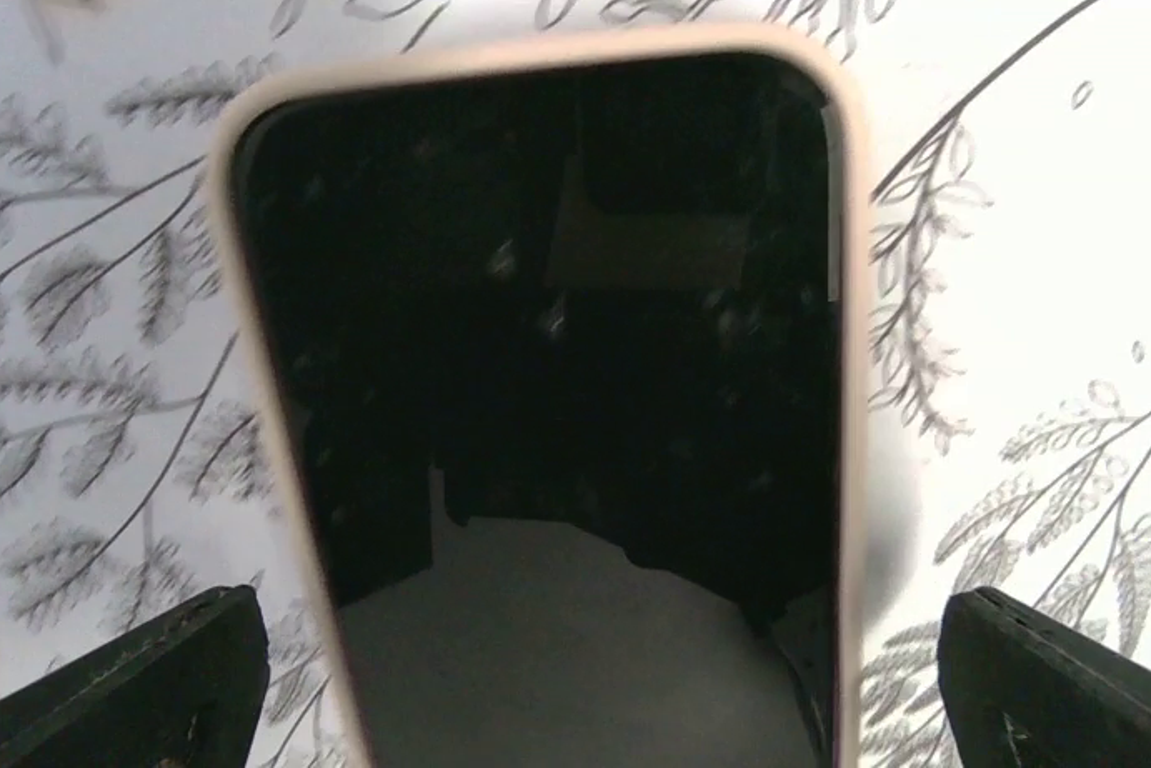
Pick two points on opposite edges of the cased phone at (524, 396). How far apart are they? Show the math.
Actual size ≈ 8.6 cm
Edge pixels: (260, 396), (866, 396)
Apparent size = 866 - 260 = 606 px
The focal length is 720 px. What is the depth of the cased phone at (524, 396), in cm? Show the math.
Depth = focal length · actual size / apparent size = 720 · 8.6 / 606 = 10.2 cm
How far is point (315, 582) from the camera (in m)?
0.115
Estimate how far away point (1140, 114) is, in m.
0.084
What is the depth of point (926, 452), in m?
0.100
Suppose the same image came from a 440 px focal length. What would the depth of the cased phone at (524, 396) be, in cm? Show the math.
Depth = focal length · actual size / apparent size = 440 · 8.6 / 606 = 6.2 cm
